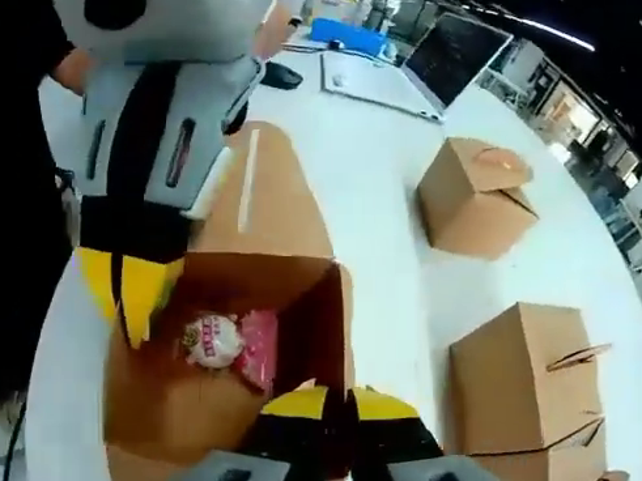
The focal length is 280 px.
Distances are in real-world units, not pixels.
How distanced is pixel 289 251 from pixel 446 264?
193 mm

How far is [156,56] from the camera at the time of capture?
0.260ft

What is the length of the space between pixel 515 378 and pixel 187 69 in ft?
0.757

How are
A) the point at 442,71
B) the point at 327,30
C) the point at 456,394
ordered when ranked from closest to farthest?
the point at 456,394
the point at 442,71
the point at 327,30

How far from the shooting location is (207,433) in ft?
0.420

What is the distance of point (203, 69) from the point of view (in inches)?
3.31

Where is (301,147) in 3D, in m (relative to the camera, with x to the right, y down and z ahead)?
(-0.025, -0.116, 0.328)

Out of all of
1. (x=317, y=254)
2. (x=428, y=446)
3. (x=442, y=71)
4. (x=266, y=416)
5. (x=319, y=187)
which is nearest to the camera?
(x=428, y=446)

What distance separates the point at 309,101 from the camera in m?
0.422

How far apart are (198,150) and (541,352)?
20.6cm

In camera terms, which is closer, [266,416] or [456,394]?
[266,416]

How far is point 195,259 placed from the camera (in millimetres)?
124

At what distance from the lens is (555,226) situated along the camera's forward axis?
0.391m

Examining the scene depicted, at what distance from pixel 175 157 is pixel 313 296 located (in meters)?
0.100

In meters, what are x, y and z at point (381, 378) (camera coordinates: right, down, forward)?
(0.042, 0.099, 0.176)

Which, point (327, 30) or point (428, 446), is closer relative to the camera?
point (428, 446)

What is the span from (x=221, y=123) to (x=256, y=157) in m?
0.059

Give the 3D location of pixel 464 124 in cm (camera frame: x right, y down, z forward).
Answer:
(34.3, -28.9, 56.2)

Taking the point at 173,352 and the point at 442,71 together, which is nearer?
the point at 173,352

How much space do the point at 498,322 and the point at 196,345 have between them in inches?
7.68

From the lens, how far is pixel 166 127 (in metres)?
0.087

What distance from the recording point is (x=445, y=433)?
0.153m

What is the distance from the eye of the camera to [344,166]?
321mm
